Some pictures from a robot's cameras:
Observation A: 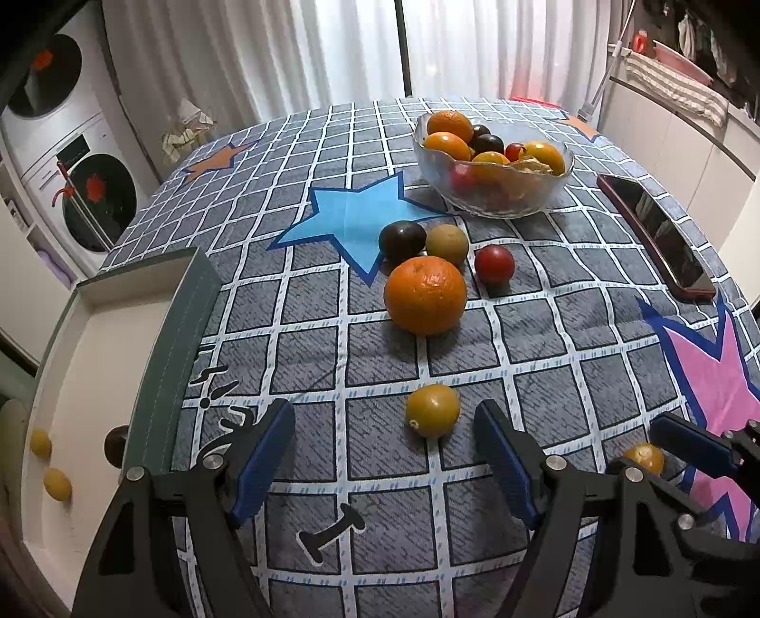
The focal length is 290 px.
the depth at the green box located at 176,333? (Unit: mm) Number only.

135

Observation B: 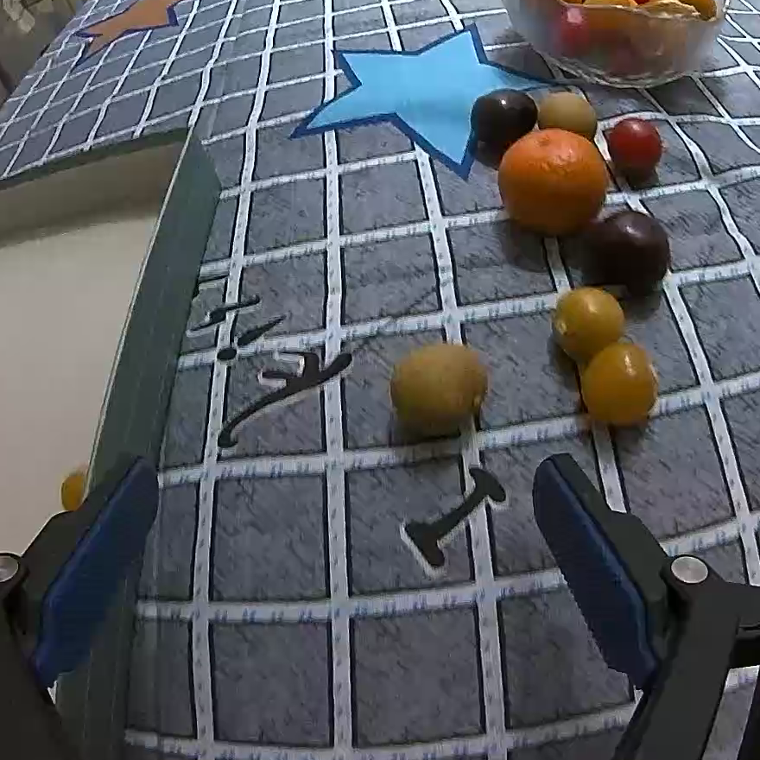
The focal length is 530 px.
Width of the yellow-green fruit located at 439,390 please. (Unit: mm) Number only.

27

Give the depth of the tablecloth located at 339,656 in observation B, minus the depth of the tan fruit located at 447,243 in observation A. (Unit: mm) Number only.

-36

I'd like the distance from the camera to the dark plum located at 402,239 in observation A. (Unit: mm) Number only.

162

